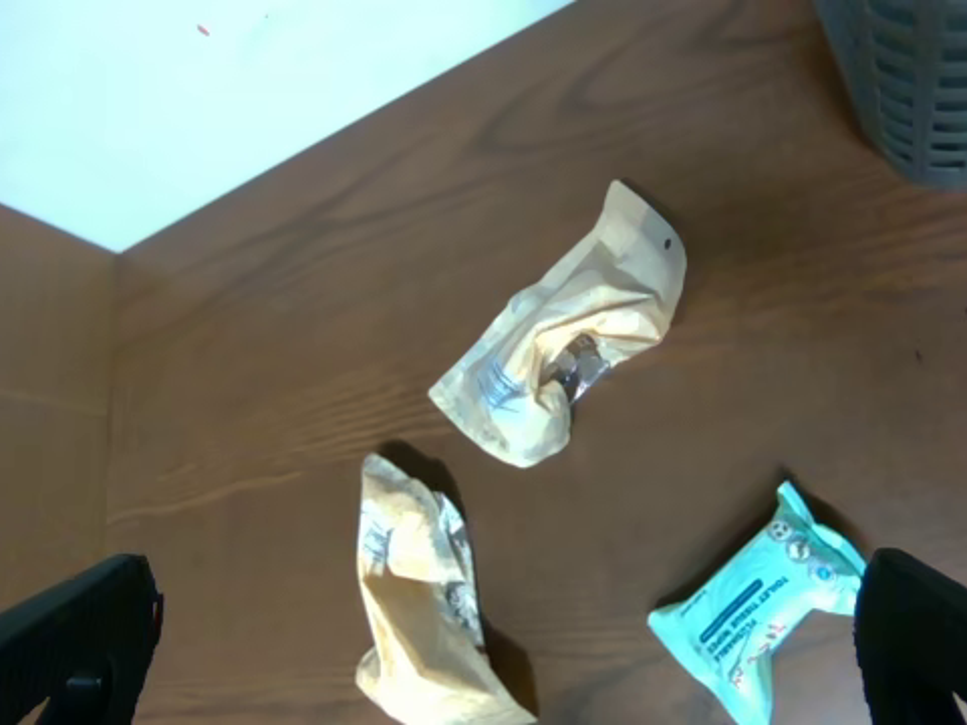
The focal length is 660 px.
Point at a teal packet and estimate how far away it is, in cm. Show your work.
Pixel: (760, 615)
Edge pixels: (700, 679), (842, 537)
Apparent span = √((842 - 700)² + (679 - 537)²) = 201 px
Actual span ≈ 11.3 cm
Distance = focal length × actual span / apparent span = 660 × 11.3 / 201 = 37.1 cm
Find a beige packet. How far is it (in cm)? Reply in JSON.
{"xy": [422, 607], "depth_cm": 47.5}
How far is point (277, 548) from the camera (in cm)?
59.1
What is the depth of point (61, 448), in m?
0.709
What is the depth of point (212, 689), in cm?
58.9
